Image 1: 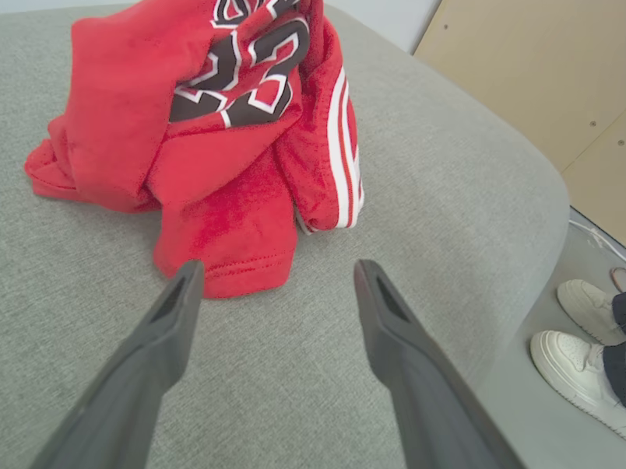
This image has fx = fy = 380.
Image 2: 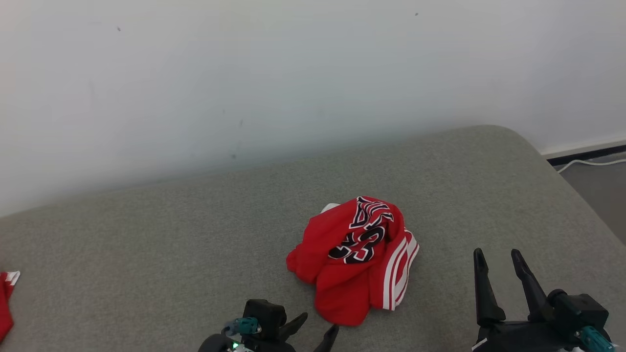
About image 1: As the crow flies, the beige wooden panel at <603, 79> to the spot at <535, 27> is 22.1 centimetres.
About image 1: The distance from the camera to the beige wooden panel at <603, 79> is 102.2 centimetres.
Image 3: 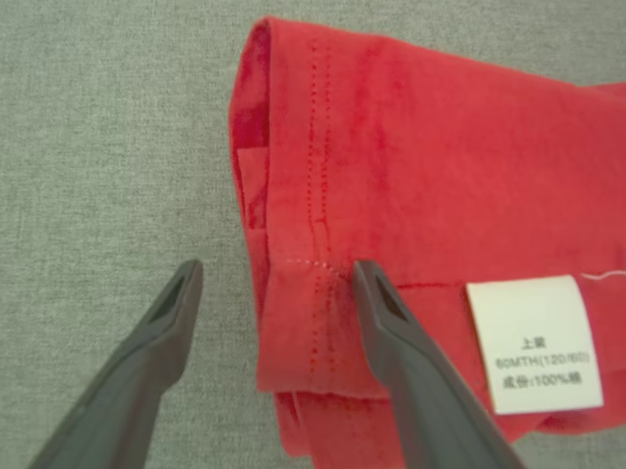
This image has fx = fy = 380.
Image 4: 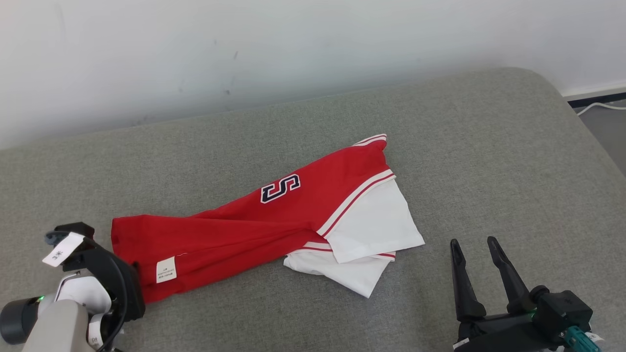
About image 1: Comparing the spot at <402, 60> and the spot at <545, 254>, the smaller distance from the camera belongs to the spot at <545, 254>.
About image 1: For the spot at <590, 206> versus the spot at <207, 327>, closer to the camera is the spot at <207, 327>.
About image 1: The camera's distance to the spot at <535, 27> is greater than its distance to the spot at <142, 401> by 98.5 centimetres.
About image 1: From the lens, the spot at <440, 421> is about 6.6 centimetres away.
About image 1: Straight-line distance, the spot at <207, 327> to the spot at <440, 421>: 13.7 centimetres.
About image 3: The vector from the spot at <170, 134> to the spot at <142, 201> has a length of 2.5 centimetres.
